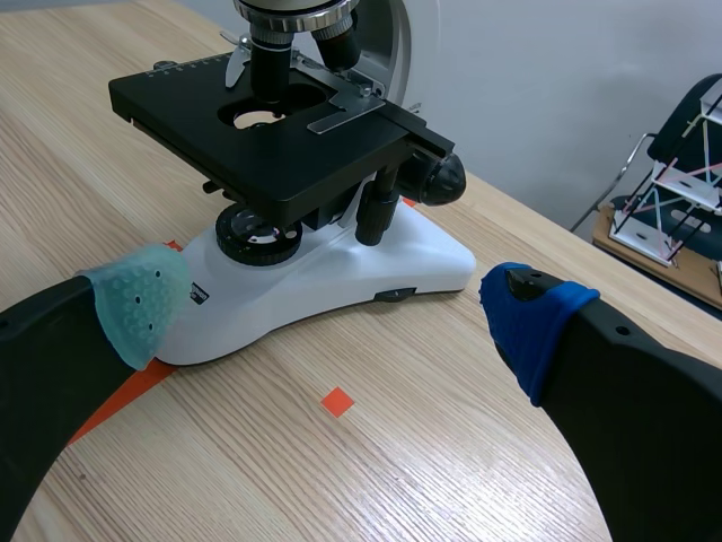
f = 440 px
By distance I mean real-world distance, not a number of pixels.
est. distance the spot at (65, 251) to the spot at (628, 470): 0.437 meters
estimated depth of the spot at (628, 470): 0.077 meters
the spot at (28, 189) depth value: 0.421 meters
